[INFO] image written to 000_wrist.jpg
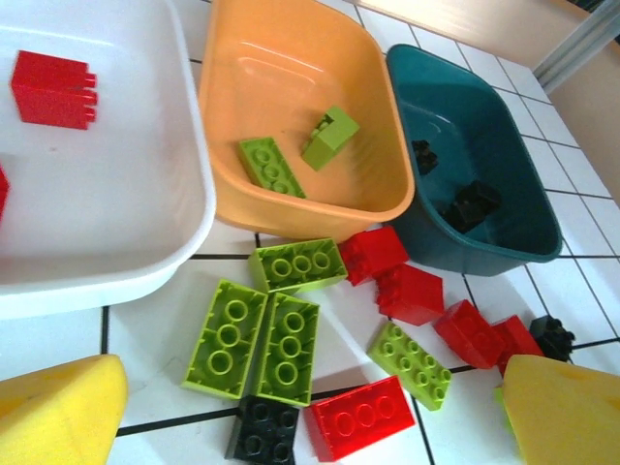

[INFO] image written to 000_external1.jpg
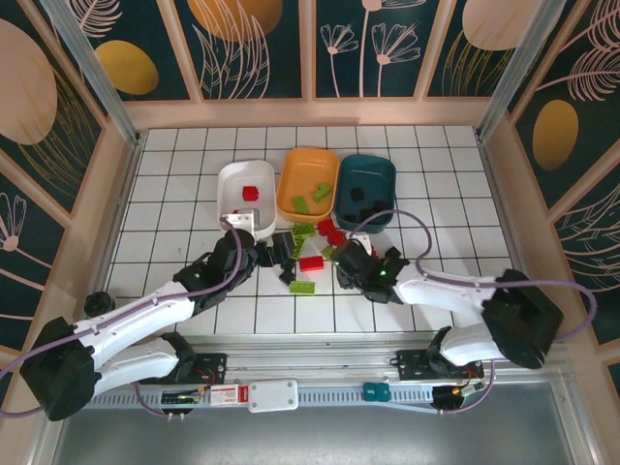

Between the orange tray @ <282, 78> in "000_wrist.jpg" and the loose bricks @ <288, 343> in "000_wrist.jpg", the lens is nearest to the loose bricks.
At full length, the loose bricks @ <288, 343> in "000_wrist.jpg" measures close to 63 millimeters.
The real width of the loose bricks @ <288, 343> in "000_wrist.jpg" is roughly 30 millimeters.
